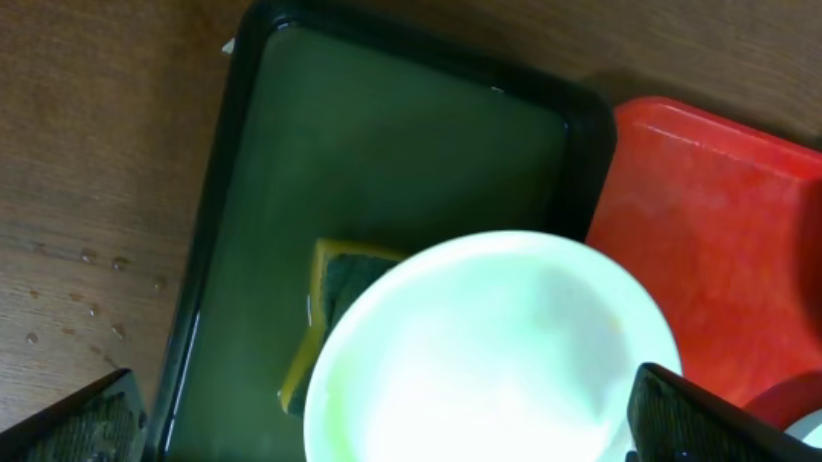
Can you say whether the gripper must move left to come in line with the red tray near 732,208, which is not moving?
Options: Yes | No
No
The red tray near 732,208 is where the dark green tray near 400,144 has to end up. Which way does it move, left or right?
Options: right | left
right
